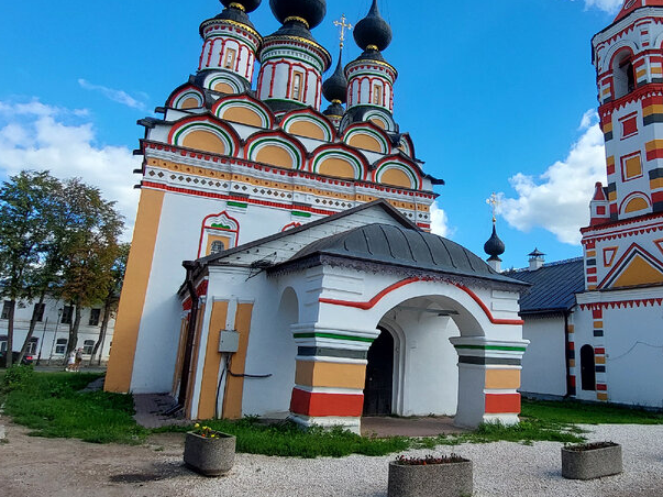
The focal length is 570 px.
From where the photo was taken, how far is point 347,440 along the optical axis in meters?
9.10

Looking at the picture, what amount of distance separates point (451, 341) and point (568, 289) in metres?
10.5

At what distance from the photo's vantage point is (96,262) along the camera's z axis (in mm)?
31648

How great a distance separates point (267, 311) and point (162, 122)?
9.58 metres

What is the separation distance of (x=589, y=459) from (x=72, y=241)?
93.8 ft

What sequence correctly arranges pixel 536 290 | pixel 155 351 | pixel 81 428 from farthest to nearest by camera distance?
1. pixel 536 290
2. pixel 155 351
3. pixel 81 428

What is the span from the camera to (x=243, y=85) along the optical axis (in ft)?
77.0

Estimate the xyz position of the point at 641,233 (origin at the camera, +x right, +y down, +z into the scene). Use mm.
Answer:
(9939, -463, 16819)

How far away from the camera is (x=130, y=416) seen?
41.3 feet

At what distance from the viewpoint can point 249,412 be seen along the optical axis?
39.7 ft

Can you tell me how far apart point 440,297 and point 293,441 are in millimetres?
4055

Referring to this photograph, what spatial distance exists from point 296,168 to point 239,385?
992 centimetres

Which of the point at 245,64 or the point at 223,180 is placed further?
the point at 245,64

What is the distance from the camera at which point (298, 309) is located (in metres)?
11.3

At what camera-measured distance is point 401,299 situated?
10759 millimetres

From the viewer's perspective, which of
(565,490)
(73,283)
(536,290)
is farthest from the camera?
(73,283)

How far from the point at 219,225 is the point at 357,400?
33.2 ft

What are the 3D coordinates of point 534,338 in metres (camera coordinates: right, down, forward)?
(7.76, 3.38, 20.70)

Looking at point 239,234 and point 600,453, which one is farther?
point 239,234

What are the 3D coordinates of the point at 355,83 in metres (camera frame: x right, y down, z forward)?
(1.27, -7.71, 26.07)

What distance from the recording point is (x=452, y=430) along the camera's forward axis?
36.1ft

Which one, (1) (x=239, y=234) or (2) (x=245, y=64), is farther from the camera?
(2) (x=245, y=64)

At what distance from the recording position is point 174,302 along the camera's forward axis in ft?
58.3
